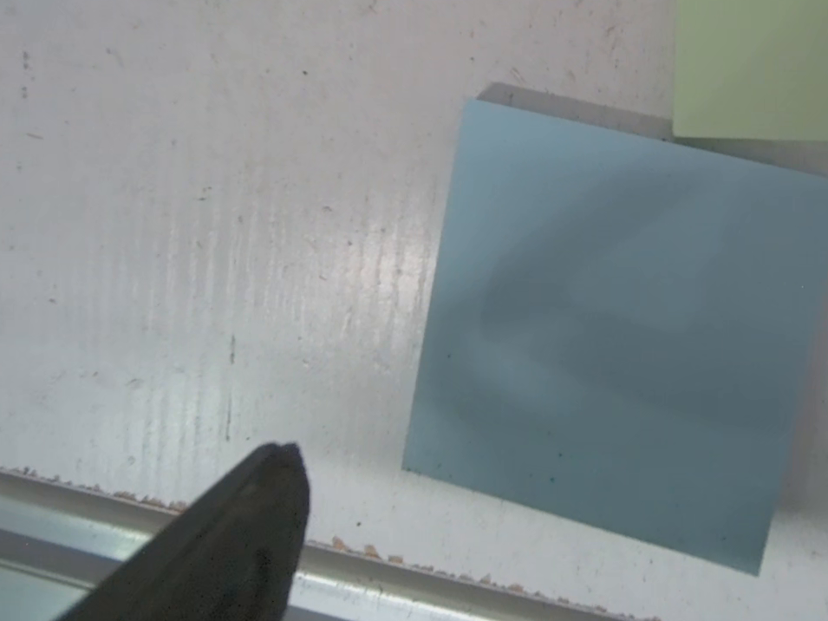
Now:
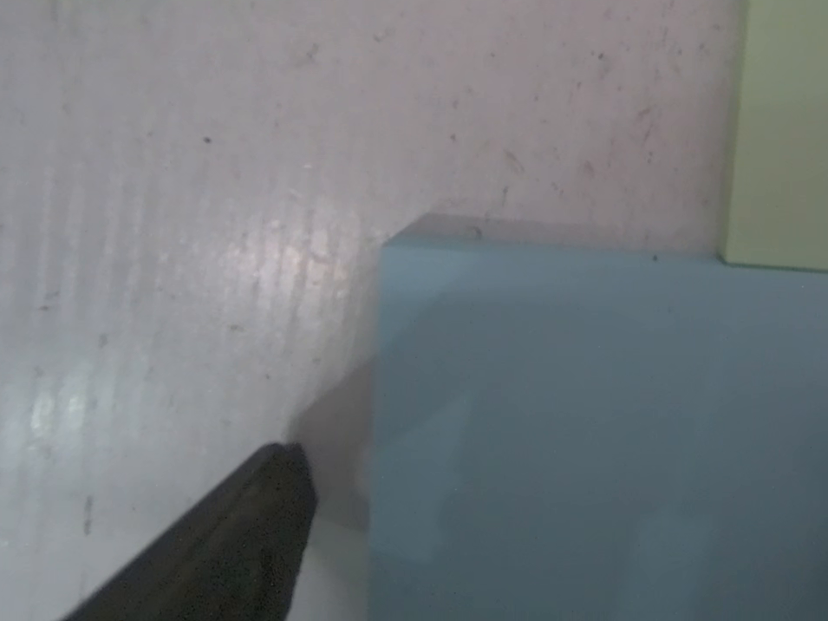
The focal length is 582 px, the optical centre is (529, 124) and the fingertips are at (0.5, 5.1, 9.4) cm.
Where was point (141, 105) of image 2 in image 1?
[261, 51]
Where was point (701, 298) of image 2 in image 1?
[673, 172]
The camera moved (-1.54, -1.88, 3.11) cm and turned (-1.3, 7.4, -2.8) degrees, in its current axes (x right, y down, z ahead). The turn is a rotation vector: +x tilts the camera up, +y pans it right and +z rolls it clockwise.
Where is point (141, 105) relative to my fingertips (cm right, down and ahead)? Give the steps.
Match in image 1: (261, 51)
Lens distortion: small
Corrected for the turn = (261, 51) rotated by (1.3, -7.4, 2.8) degrees = (167, 16)
Disparity in y = 16 − 105 = -89 px
Pixels from centre = 16 − 124 = -108 px
Depth = (focal length × move down − pixels from centre × move ahead) / disparity = (582 × (-1.88) − (-108) × 3.11) / (-89) = (-1094.16 − (-335.88)) / (-89) = -758.28 / (-89) = 8.5 cm
Right of the camera = (x − centre x) × depth / focal length = (141 − 529) × 8.5 / 582 = -5.7 cm
Down from the camera = (y − centre y) × depth / focal length = (105 − 124) × 8.5 / 582 = -0.3 cm
From the fingertips = (right, down, depth) − fingertips = (-5.7, -0.3, 8.5) − (0.5, 5.1, 9.4) = (-6.2, -5.4, -0.9) cm
Between the fingers? no
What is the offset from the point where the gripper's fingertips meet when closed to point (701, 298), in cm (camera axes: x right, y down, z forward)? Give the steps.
Match in image 1: (673, 172)
Lens distortion: small
Corrected for the turn = (673, 172) rotated by (1.3, -7.4, 2.8) degrees = (593, 163)
Disparity in y = 163 − 298 = -135 px
Pixels from centre = 163 − 124 = 39 px
Depth = (focal length × move down − pixels from centre × move ahead) / disparity = (582 × (-1.88) − 39 × 3.11) / (-135) = (-1094.16 − 121.29) / (-135) = -1215.45 / (-135) = 9.0 cm
Right of the camera ≈ 2.6 cm
Down from the camera ≈ 2.5 cm
From the fingertips = (right, down, depth) − fingertips = (2.6, 2.5, 9.0) − (0.5, 5.1, 9.4) = (2.1, -2.6, -0.4) cm
Between the fingers? no
